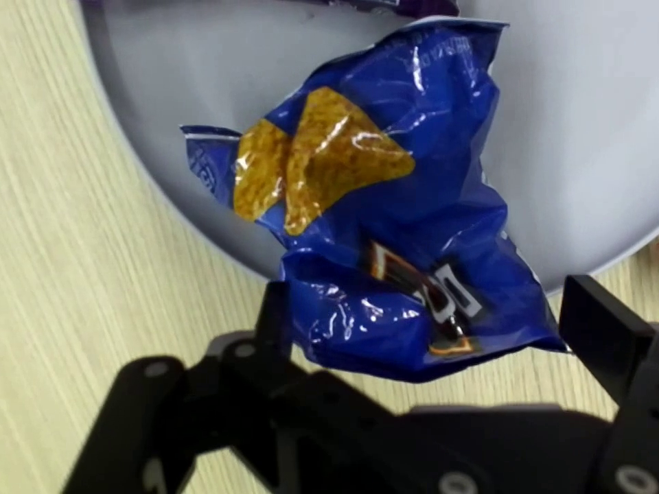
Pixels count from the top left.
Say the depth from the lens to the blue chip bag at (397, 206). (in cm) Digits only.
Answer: 16.5
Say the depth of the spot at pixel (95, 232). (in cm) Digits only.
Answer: 23.9
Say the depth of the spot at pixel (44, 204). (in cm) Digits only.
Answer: 23.7
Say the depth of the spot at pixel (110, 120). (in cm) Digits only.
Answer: 22.2
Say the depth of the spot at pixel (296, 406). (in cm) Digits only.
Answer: 9.0
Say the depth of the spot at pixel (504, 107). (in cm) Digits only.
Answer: 20.3
